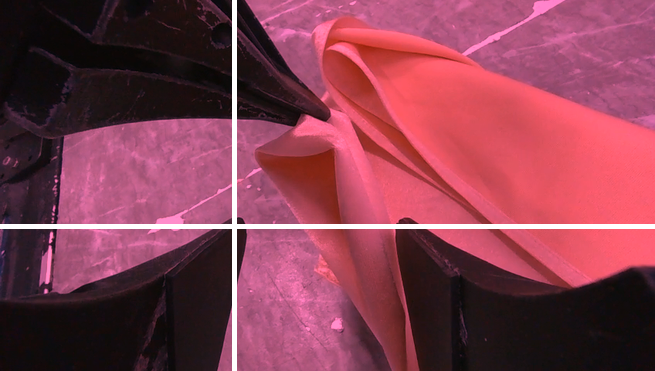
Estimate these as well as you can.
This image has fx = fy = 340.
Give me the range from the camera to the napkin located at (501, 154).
17.0 centimeters
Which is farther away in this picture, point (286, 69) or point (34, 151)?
point (34, 151)
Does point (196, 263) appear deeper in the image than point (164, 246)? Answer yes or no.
no
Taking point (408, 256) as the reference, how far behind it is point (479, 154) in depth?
5.1 centimeters
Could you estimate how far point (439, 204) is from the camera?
18.3 centimeters
